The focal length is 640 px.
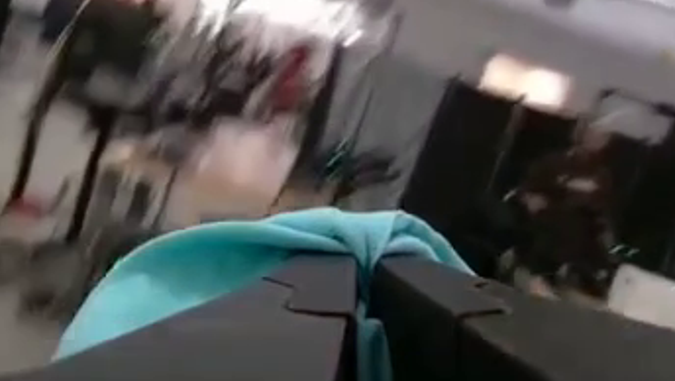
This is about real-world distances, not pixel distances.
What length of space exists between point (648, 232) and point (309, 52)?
223.3cm

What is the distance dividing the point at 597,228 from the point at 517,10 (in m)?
1.391

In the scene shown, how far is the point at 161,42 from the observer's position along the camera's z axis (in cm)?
368.5

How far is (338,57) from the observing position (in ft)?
12.727

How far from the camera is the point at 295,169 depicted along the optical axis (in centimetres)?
361.6

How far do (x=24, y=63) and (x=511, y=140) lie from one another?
323.9 cm

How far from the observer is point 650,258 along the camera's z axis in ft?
12.492

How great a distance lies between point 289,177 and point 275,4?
114.5 cm

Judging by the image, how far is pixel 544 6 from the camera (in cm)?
395.1

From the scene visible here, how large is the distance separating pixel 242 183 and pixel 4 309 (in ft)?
4.361

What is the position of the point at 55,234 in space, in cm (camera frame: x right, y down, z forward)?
(-161.8, 25.3, 356.6)

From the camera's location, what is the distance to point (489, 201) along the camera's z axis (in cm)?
357.4

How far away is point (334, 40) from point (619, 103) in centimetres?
178.2

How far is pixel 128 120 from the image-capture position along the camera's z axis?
362.9 centimetres

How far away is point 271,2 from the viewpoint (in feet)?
12.885

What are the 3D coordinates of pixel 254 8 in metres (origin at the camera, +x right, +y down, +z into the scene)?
(-0.527, -1.138, 3.925)

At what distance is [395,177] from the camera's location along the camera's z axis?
12.072 ft

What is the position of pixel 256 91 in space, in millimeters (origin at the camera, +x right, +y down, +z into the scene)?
(-490, -592, 3762)
